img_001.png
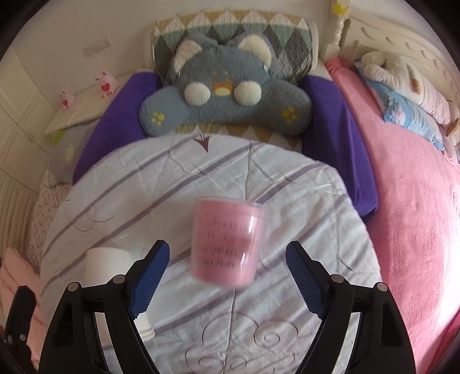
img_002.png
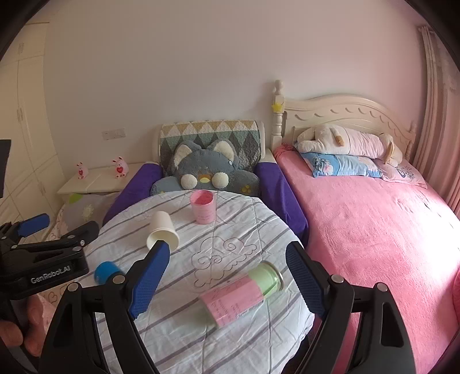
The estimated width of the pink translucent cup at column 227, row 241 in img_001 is 5.8 centimeters.
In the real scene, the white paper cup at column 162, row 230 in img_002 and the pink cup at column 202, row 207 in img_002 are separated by 11.7 centimeters, point to point.
